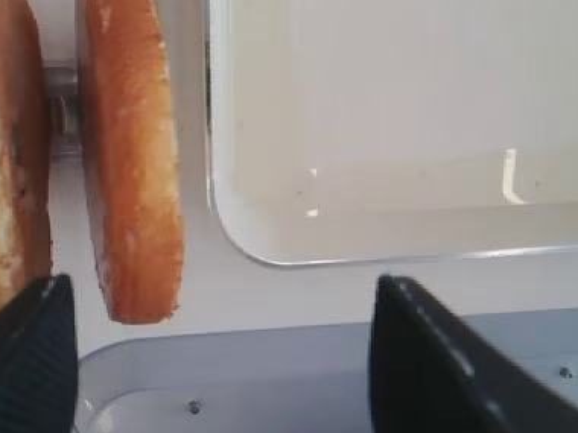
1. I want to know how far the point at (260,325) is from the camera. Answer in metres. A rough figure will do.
0.30 m.
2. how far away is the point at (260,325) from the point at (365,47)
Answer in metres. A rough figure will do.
I get 0.11 m.
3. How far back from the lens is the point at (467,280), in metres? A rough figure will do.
Around 0.31 m.
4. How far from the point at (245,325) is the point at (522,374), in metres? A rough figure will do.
I get 0.21 m.
